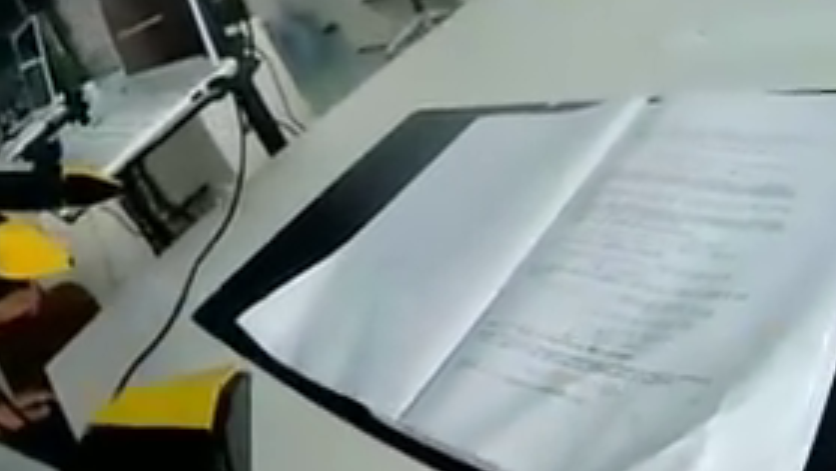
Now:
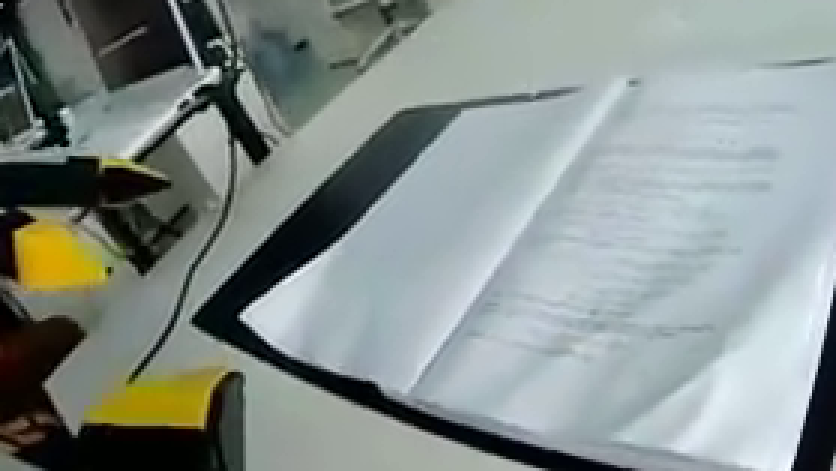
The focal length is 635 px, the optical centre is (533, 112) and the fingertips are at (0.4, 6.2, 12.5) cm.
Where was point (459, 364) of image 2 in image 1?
[450, 394]
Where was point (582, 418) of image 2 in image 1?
[569, 465]
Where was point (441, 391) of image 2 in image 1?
[431, 420]
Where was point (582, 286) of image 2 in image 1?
[581, 322]
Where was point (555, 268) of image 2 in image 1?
[555, 300]
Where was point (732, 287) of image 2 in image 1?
[735, 336]
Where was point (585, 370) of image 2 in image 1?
[576, 413]
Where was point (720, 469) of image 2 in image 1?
out of view
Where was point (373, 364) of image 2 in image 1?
[365, 385]
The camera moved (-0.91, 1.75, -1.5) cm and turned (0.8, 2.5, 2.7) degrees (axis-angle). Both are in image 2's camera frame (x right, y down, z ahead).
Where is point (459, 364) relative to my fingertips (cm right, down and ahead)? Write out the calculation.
Match in image 1: (450, 394)
Lens distortion: too large to triangulate
Depth ≈ 29.8 cm
Right of the camera ≈ -3.7 cm
Down from the camera ≈ 12.6 cm
Offset = (right, down, depth) - fingertips = (-3.7, 12.6, 29.8) - (0.4, 6.2, 12.5) = (-4.1, 6.4, 17.3) cm
Between the fingers? no
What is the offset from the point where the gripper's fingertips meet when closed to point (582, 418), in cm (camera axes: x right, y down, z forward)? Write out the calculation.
Match in image 1: (569, 465)
Lens distortion: too large to triangulate
Depth ≈ 23.9 cm
Right of the camera ≈ 2.0 cm
Down from the camera ≈ 12.6 cm
Offset = (right, down, depth) - fingertips = (2.0, 12.6, 23.9) - (0.4, 6.2, 12.5) = (1.6, 6.4, 11.4) cm
Between the fingers? no
